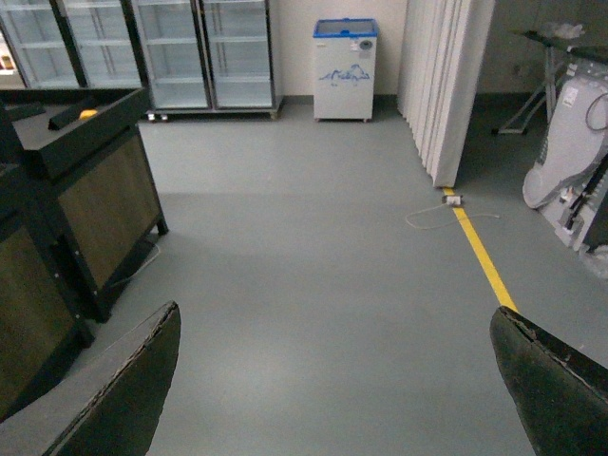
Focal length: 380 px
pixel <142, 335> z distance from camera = 0.083 m.
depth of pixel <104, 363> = 0.075 m.
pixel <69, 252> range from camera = 1.272 m.
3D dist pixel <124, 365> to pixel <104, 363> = 0.005 m.
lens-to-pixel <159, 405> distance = 0.088 m.
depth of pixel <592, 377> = 0.072 m.
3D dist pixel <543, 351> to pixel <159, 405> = 0.087 m.
